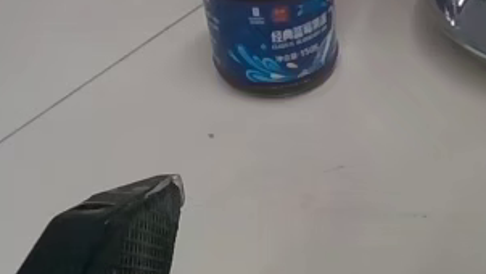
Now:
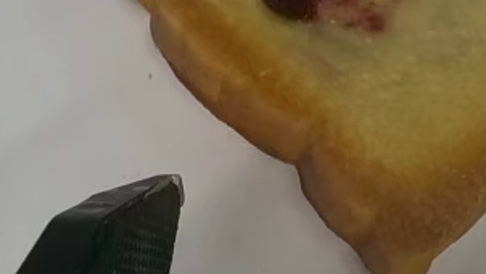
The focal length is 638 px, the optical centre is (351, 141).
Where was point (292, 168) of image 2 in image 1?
out of view
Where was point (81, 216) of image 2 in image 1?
on the gripper
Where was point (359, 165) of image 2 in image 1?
out of view
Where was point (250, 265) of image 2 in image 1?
out of view
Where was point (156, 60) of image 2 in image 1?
out of view
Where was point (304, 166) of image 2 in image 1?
out of view
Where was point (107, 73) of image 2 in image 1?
out of view
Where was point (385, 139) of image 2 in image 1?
out of view
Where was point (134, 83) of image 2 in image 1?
out of view
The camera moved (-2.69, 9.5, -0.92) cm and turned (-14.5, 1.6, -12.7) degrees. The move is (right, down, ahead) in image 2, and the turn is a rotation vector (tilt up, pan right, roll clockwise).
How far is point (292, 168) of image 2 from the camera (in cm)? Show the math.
Same point in image 1: out of view, so can't triangulate
Depth ≈ 15.9 cm
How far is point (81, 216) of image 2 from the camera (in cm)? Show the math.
Same point in image 1: it moves with the camera, so can't triangulate
Depth ≈ 7.7 cm
